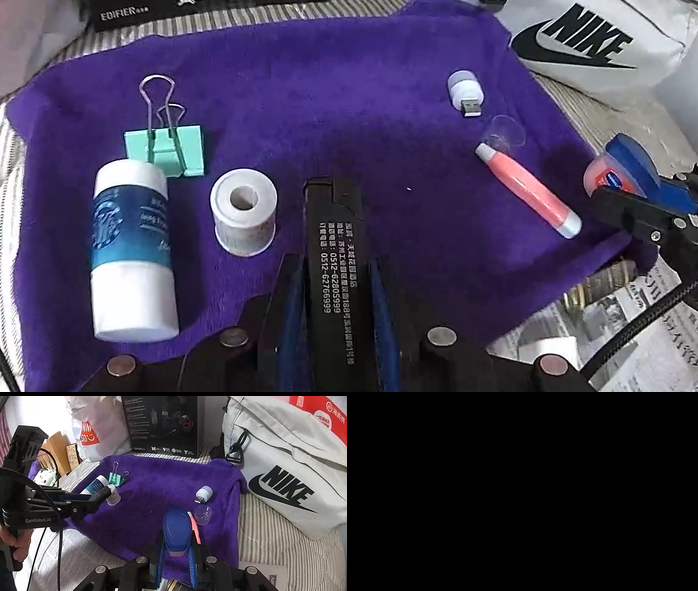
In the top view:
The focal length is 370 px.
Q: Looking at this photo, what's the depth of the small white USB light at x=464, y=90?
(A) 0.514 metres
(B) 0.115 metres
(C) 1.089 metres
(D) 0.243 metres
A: (D)
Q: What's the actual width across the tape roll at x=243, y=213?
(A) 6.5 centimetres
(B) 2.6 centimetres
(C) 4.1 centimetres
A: (B)
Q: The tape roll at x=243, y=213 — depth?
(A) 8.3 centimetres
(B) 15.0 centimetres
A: (B)
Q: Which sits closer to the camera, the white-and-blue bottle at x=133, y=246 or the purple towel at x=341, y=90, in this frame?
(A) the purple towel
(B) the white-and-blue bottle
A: (B)
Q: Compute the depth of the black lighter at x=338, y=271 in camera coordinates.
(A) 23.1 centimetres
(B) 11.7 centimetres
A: (B)
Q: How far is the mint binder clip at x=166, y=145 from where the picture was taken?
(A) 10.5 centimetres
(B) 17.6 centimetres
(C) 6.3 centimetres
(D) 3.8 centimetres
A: (B)
